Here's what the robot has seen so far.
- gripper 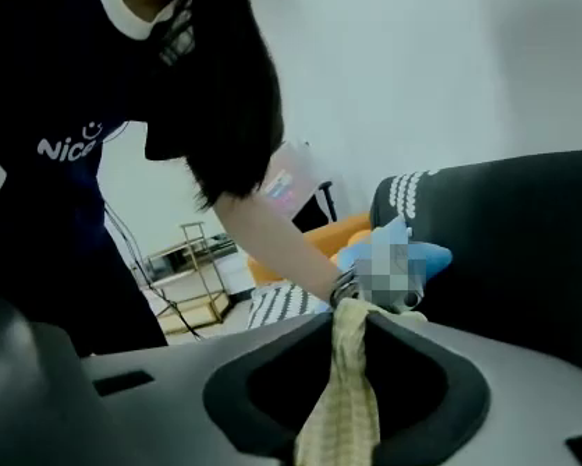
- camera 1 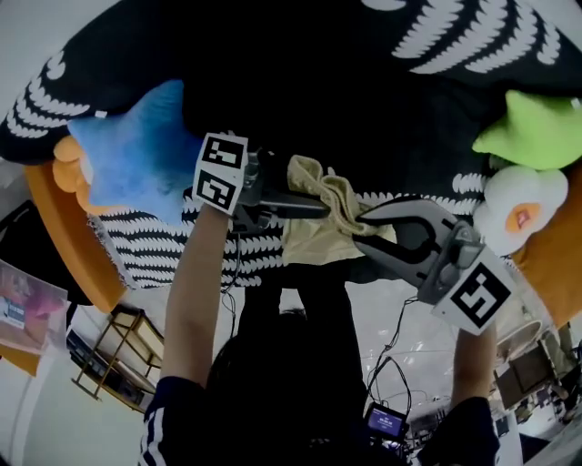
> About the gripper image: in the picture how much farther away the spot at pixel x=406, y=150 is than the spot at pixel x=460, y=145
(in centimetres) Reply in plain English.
That's about 23.4 cm.
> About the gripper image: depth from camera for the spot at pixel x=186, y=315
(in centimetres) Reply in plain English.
Approximately 163.1 cm.
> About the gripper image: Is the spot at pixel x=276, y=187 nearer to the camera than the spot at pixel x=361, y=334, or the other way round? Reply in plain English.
I'd say the spot at pixel x=361, y=334.
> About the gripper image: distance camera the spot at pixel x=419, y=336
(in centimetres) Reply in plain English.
Approximately 6.9 cm.
